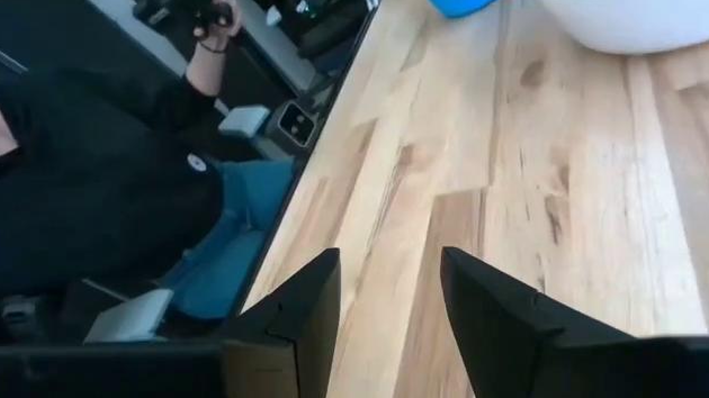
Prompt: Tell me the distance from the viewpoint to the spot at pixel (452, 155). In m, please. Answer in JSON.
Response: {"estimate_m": 0.281}

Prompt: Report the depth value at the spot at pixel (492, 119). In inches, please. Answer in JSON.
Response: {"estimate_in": 10.9}

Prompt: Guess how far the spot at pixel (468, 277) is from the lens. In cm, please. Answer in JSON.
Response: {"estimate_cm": 8.3}

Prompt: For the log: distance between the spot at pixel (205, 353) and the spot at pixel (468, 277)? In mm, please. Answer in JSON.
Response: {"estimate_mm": 63}

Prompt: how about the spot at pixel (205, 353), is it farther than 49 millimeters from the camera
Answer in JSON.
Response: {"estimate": false}

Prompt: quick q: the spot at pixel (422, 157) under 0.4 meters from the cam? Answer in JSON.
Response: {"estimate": true}

